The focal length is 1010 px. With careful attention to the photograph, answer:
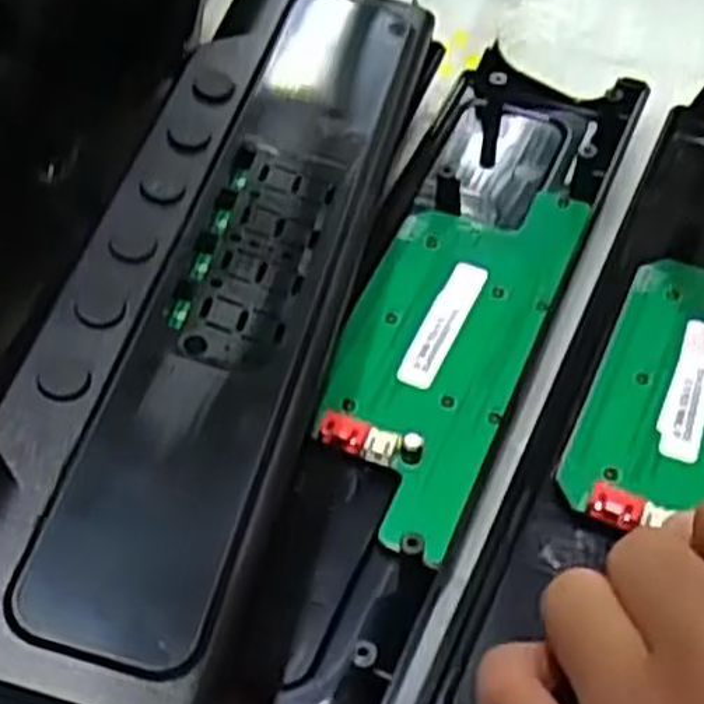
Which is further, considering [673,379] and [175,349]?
[673,379]

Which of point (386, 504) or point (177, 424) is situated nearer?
point (177, 424)

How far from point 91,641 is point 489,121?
24.6 centimetres

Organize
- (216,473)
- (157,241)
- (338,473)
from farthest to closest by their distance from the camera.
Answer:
1. (338,473)
2. (157,241)
3. (216,473)

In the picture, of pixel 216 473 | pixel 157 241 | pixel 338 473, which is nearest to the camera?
pixel 216 473

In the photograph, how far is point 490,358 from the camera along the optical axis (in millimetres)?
299

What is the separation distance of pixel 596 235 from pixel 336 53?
0.099 metres

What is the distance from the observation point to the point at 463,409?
28.8 centimetres

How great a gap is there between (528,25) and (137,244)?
22.2cm

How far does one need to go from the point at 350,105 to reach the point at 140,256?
0.300ft

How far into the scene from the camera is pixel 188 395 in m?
0.232

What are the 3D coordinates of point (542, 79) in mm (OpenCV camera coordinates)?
(70, -100, 378)

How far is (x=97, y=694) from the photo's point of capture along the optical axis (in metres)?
0.191

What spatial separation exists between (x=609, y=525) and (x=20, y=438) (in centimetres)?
14.9

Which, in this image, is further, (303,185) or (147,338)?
(303,185)

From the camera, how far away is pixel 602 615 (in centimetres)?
20.1

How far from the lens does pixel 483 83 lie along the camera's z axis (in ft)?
1.226

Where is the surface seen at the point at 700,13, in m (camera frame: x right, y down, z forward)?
(0.138, -0.134, 0.408)

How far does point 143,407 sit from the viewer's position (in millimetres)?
229

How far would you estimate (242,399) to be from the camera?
233 millimetres

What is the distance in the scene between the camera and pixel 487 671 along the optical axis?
209mm

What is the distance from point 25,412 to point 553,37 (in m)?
0.273

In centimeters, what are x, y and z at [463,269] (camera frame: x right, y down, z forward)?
(3.5, -2.6, 31.5)
